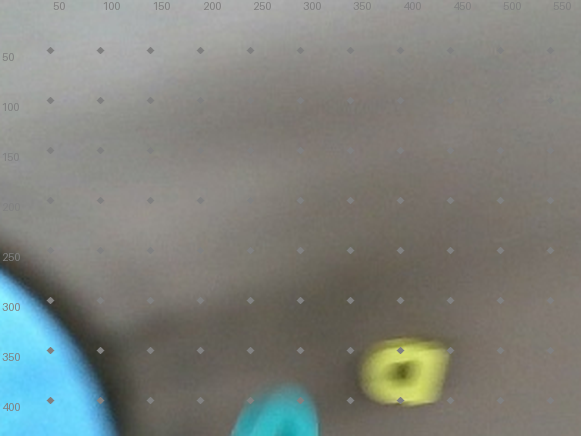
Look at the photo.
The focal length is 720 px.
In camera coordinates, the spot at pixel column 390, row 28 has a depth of 24.9 cm.
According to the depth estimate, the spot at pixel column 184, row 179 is 25.8 cm from the camera.
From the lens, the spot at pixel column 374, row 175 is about 26.2 cm away.
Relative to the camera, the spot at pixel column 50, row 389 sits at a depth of 26.3 cm.
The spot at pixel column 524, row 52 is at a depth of 25.3 cm.
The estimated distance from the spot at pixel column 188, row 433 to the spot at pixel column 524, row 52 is 19.4 cm.
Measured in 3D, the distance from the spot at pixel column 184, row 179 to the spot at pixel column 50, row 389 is 9.3 cm.
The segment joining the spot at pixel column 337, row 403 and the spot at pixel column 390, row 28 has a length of 14.6 cm.
